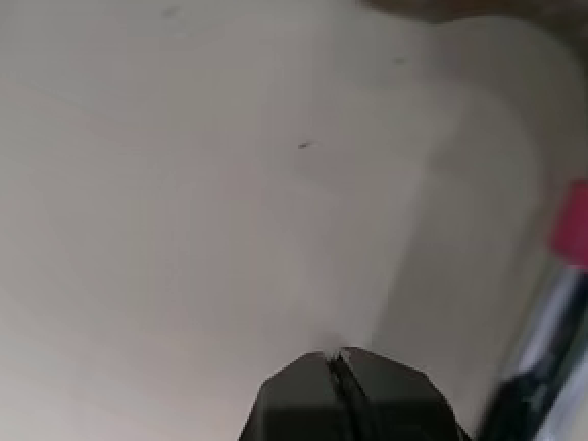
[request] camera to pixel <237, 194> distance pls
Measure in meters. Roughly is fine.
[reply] 0.10
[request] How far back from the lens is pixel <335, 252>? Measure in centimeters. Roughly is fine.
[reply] 10
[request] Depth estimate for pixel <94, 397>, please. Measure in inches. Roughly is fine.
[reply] 4
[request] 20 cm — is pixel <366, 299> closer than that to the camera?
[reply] yes
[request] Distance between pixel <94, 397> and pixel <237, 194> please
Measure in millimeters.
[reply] 37
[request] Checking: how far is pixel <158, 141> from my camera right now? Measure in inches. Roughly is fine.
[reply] 4
